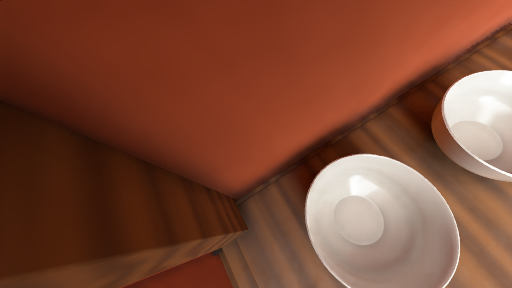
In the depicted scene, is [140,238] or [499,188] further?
[499,188]

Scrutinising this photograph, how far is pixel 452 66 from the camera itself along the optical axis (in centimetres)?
40.4

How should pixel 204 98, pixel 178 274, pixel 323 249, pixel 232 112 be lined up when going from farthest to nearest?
pixel 178 274 > pixel 323 249 > pixel 232 112 > pixel 204 98

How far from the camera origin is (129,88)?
97mm

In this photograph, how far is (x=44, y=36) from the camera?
0.07 meters

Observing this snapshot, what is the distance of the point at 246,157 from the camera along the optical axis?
0.25 meters

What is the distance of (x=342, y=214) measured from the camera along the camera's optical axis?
310 mm

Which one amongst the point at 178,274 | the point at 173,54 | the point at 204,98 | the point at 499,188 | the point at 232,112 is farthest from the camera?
the point at 178,274

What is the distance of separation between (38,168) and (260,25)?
0.403 ft

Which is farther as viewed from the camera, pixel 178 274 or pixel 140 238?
pixel 178 274

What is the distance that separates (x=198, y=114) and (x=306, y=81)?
0.11 metres

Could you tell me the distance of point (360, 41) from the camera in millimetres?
175

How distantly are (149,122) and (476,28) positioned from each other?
0.56m

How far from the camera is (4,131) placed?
68 millimetres

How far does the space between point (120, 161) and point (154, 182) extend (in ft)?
0.10

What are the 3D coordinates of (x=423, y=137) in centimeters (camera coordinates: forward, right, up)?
(35.4, 32.2, 1.2)

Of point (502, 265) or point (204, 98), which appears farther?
point (502, 265)

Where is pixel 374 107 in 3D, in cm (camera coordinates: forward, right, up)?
(40.6, 26.1, 8.0)

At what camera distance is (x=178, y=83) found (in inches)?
4.31

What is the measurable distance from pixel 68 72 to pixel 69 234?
0.215ft

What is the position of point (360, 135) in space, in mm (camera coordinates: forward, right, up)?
(375, 213, 17)

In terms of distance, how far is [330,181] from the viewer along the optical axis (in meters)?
0.31
